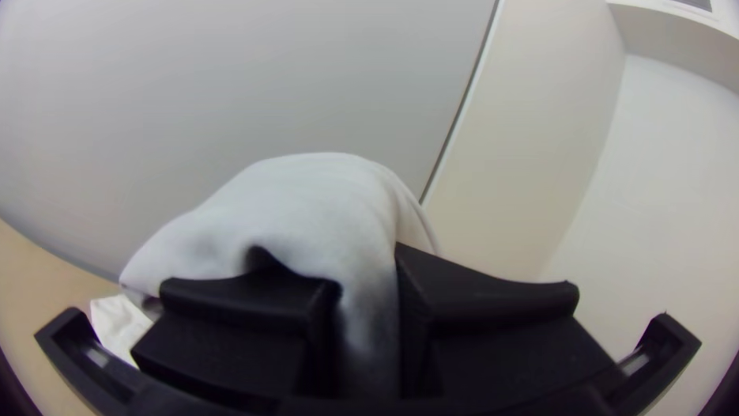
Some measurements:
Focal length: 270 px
**Question:** Can you measure the spot at pixel [583, 206] to the spot at pixel [478, 145] (m)?
**Answer:** 0.756 m

**Question:** Need the camera-distance difference: the spot at pixel [533, 136] minus the spot at pixel [414, 41]. I need it in m.
**Answer:** 0.215 m

**Question:** From where this photo was taken, how far away is the spot at pixel [583, 206] (m)?
**Answer:** 0.888 m

**Question:** Which is further off, the spot at pixel [478, 145] or the spot at pixel [192, 5]?
**Answer:** the spot at pixel [478, 145]

**Question:** Quick one: depth of the spot at pixel [567, 247] (m)?
**Answer:** 0.952 m

**Question:** What's the depth to the spot at pixel [205, 188] (m)?
**Answer:** 0.399 m

